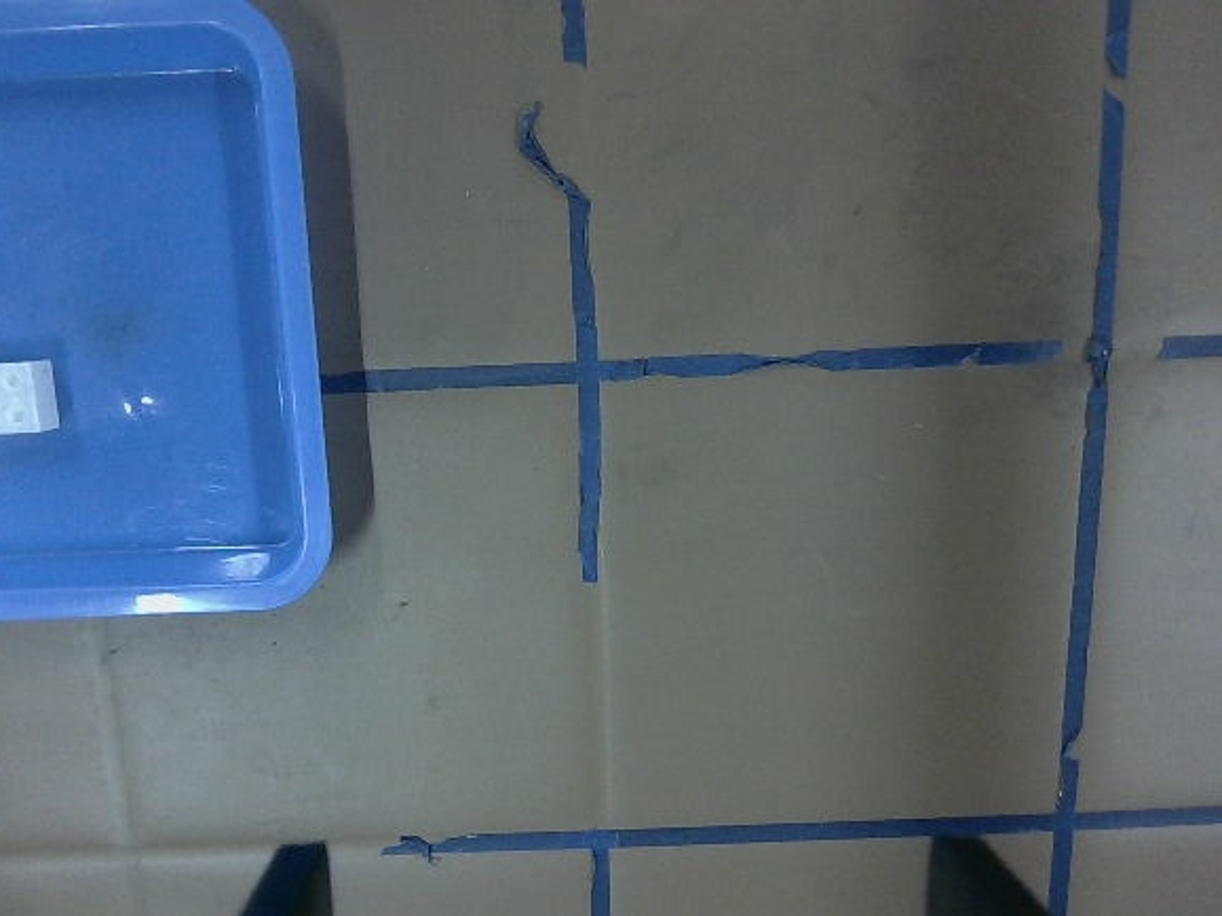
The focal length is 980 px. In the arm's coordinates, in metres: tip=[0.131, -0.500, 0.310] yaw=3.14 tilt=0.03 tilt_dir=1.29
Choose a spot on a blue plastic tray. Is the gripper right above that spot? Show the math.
Blue plastic tray: at (89, 174)
Going straight down, the gripper lands at: (582, 536)
Gap right in the picture ~ -0.219 m
Gap up in the picture ~ 0.174 m
Picture right, in the arm's axes = (cos(yaw), sin(yaw)) = (cos(3.14), sin(3.14)) = (-1.000, 0.002)
Picture up, in the arm's axes = (-sin(yaw), cos(yaw)) = (-0.002, -1.000)
Move = gap right * picture right + gap up * picture up = -0.219 * (-1.000, 0.002) + 0.174 * (-0.002, -1.000) = (0.219, -0.174) m
Goal = tip + move = (0.131, -0.500) + (0.219, -0.174) = (0.350, -0.674) m
Distance to move = sqrt(0.219**2 + (-0.174)**2) = 0.280 m
Lined up (within 0.02 m)? 0.280 >= 0.02, so no
